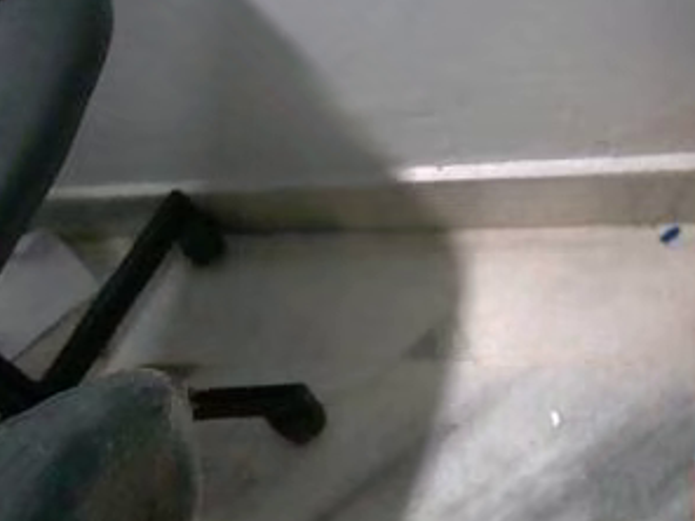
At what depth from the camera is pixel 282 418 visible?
931 mm

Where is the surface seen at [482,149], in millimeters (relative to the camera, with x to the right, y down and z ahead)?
(136, -111, 972)

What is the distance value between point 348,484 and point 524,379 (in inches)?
7.95

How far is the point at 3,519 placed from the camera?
0.066m

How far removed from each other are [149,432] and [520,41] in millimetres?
818

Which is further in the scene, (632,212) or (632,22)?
(632,212)

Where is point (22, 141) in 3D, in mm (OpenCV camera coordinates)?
(-213, -76, 663)

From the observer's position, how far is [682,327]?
35.32 inches

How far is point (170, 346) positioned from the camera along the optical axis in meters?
1.111

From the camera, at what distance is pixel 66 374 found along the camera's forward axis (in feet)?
3.340

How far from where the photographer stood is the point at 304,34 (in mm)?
916

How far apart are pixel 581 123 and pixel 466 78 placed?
0.118 m

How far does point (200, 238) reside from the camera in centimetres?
115.2

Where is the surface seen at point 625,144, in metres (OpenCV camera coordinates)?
(0.268, -0.111, 0.917)

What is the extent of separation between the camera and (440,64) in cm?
90.1

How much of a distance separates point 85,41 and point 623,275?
0.548 meters

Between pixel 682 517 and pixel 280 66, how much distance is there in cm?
56.4

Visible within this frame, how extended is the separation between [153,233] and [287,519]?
14.69 inches

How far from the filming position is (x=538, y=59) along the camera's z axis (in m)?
0.869
